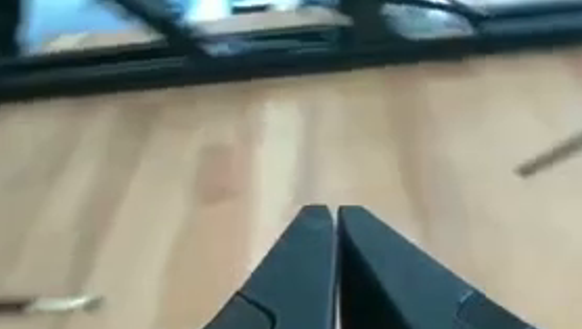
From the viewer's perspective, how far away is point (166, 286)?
14.33 inches

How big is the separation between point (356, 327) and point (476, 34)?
1.689 ft

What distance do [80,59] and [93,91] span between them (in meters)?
0.048

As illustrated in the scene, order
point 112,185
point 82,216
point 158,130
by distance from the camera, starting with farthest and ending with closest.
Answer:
point 158,130
point 112,185
point 82,216

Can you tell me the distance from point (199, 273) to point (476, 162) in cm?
18.5

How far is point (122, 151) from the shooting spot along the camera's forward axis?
50.2 cm

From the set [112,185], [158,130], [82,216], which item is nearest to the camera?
[82,216]

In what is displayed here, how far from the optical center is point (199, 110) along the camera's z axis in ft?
1.801

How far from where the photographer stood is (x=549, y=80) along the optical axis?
0.517 meters

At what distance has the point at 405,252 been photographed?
0.087 meters

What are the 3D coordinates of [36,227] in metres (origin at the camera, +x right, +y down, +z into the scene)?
(-0.159, 0.039, 0.428)

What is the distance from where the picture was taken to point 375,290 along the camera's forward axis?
3.18 inches

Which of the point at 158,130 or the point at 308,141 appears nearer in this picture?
the point at 308,141

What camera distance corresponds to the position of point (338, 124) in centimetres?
49.8

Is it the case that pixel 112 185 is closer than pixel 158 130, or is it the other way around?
pixel 112 185

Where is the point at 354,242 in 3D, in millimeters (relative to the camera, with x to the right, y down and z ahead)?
(8, 10, 91)

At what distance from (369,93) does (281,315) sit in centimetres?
47.6

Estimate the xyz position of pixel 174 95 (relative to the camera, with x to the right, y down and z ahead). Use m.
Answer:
(-0.099, -0.059, 0.580)

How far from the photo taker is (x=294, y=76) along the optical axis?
58.5cm

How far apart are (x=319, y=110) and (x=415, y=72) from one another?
0.094 m

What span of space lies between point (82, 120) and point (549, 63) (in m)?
0.380

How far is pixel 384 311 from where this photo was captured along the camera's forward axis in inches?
3.09
